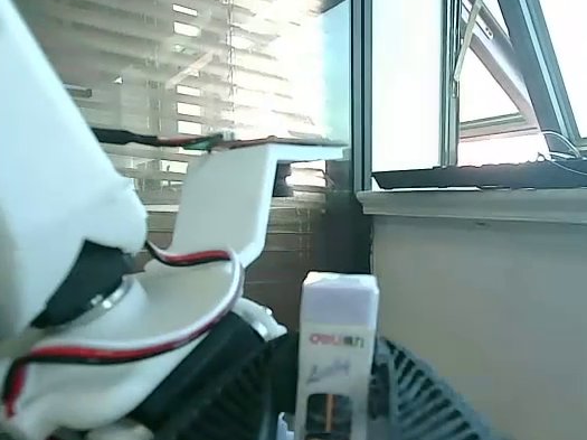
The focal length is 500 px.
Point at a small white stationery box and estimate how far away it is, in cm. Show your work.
Pixel: (335, 374)
Edges: (297, 394), (368, 399)
Size in pixels = sqrt((368 - 297)^2 + (399 - 394)^2) = 71 px
Actual size: about 1.6 cm
Depth = focal length * actual size / size in pixels = 500 * 1.6 / 71 = 11.3 cm
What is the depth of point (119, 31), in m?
0.56
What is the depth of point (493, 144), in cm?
118.8
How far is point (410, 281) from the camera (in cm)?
65.0
